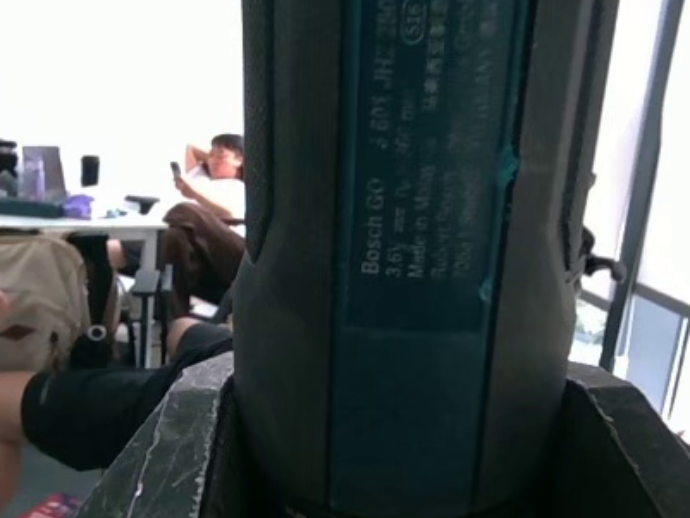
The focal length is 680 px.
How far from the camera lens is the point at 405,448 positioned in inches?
2.63

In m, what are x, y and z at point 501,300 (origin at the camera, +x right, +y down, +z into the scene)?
(0.014, 0.004, 0.063)

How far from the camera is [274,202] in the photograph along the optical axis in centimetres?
6.4

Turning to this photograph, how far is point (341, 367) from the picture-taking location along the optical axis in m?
0.065

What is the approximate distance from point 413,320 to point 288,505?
0.027m

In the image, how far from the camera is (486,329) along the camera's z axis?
0.063m

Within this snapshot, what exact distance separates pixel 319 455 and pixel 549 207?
3.4 cm

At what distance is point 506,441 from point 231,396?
32 millimetres

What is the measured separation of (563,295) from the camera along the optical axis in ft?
0.219

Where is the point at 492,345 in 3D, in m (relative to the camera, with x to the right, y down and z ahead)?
(0.014, 0.008, 0.064)

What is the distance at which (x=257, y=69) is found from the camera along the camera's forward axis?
64 mm

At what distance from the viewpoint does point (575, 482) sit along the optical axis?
0.074 meters

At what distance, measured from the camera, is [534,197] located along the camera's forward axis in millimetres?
61

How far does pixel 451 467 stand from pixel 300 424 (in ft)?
0.053

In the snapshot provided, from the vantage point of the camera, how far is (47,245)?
128.0cm

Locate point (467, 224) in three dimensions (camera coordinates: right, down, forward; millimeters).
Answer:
(11, -3, 60)
